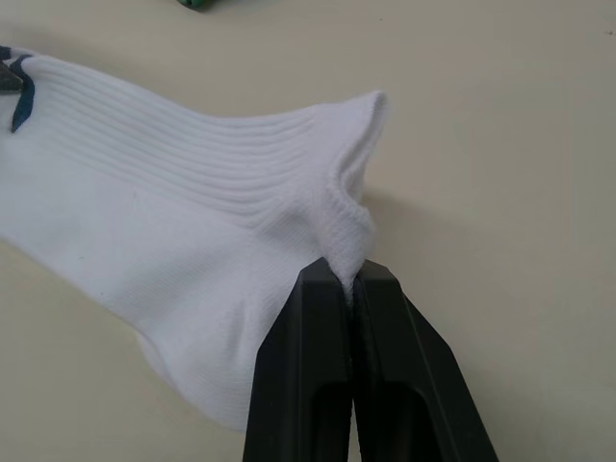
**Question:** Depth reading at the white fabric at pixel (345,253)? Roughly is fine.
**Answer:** 3 in

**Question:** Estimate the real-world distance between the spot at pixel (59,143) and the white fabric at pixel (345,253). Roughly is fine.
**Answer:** 6 in

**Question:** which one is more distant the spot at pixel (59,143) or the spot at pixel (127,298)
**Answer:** The spot at pixel (59,143)

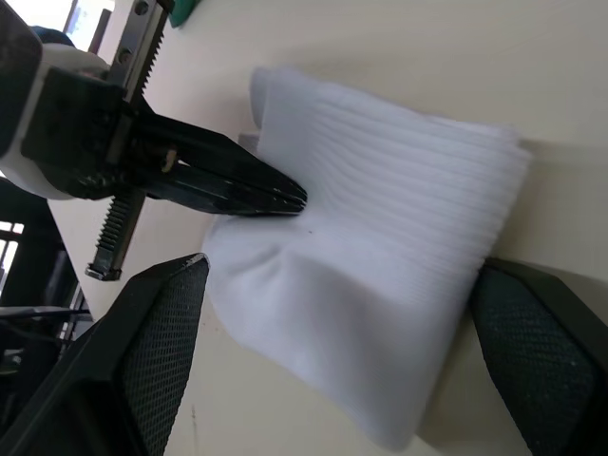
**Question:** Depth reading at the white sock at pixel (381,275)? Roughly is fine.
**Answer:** 4 in

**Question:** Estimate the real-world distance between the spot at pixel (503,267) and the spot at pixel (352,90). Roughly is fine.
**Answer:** 3 in

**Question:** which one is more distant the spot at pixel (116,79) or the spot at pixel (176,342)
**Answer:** The spot at pixel (116,79)

